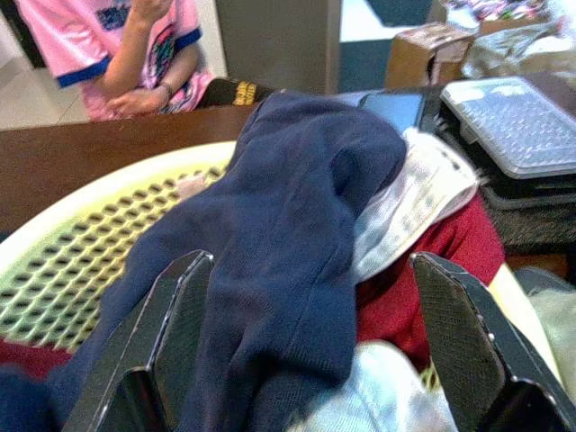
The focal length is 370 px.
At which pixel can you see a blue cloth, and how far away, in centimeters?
[288,234], 17.1 centimeters

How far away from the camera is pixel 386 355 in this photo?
0.164m

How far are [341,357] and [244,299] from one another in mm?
43

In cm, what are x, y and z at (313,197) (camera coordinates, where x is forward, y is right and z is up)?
(17.8, 1.0, 0.9)

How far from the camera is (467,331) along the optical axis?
0.082 metres

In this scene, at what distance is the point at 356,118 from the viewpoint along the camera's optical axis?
21.1 centimetres

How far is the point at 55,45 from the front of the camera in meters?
0.792

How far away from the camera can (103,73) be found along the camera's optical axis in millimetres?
855

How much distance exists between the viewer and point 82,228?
0.831 feet

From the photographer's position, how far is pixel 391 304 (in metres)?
0.200

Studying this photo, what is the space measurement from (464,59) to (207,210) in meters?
1.688

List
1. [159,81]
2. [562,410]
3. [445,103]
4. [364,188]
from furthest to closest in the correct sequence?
[159,81] > [445,103] > [364,188] > [562,410]

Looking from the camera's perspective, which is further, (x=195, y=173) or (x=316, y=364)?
(x=195, y=173)

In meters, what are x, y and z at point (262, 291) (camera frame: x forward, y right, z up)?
(0.145, -0.012, -0.029)

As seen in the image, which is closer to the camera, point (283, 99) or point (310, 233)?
point (310, 233)

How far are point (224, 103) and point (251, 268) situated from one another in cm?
93.0

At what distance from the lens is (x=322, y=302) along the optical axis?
5.55 inches

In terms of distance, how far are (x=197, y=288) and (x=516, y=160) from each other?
0.983ft
